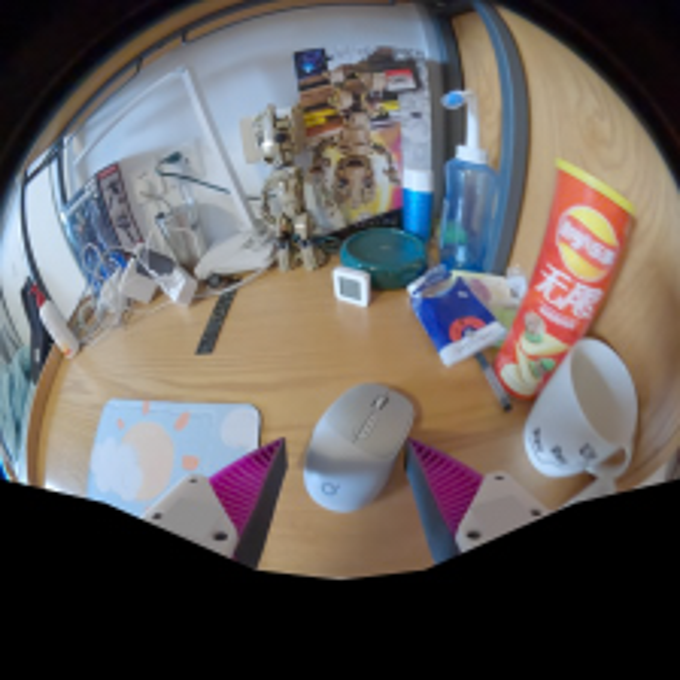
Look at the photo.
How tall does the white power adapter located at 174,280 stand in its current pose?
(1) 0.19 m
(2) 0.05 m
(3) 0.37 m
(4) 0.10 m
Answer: 4
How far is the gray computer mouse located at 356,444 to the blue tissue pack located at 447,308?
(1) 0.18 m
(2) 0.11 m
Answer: 1
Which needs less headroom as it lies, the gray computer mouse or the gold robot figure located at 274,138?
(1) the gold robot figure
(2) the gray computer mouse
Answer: 2
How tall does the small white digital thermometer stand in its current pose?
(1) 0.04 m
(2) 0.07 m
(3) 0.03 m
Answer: 1
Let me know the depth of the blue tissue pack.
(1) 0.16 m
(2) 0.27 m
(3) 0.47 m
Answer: 2
